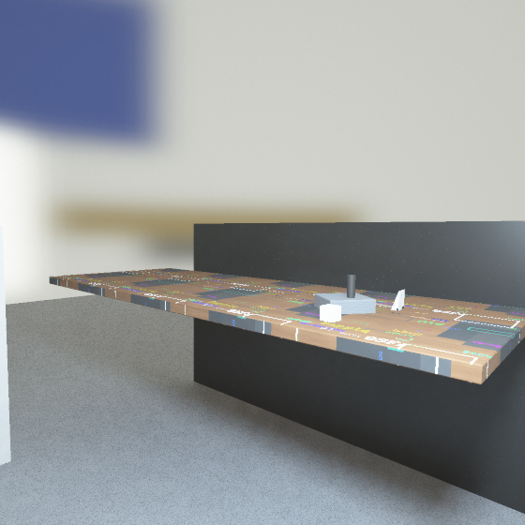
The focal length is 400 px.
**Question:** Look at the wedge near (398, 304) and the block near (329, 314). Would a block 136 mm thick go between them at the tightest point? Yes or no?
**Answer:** yes

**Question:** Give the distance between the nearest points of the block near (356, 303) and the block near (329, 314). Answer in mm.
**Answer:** around 42 mm

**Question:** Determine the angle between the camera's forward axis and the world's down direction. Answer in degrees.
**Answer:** around 86°

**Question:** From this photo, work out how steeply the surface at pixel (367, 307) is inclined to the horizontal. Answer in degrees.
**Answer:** around 90°

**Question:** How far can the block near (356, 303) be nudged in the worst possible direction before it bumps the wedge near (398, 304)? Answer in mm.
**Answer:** around 58 mm

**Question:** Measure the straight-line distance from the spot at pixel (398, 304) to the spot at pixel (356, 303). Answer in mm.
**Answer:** around 121 mm

